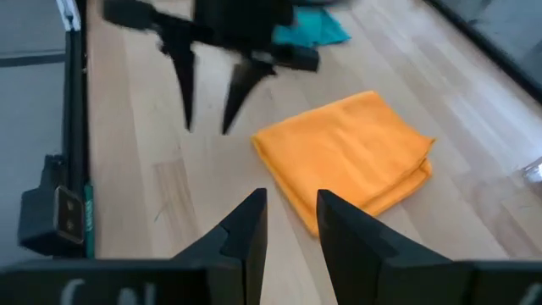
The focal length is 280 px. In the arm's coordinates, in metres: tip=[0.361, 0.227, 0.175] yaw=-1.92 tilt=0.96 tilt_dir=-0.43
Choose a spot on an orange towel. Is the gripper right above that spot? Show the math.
Orange towel: pixel (345, 148)
Where the gripper would land: (260, 281)
Offset right in the image ≈ 0.108 m
Offset up in the image ≈ 0.165 m
Image right, in the arm's axes = (cos(yaw), sin(yaw)) = (cos(-1.92), sin(-1.92)) = (-0.342, -0.940)
Image up, in the arm's axes = (-sin(yaw), cos(yaw)) = (0.940, -0.342)
Move = offset right × image right + offset up × image up = 0.108 × (-0.342, -0.940) + 0.165 × (0.940, -0.342) = (0.118, -0.158) m
New position = tip + move = (0.361, 0.227) + (0.118, -0.158) = (0.479, 0.069) m
Length of the move = √(0.118² + (-0.158)²) = 0.197 m
Lined up (within 0.02 m)? 0.197 ≥ 0.02, so no
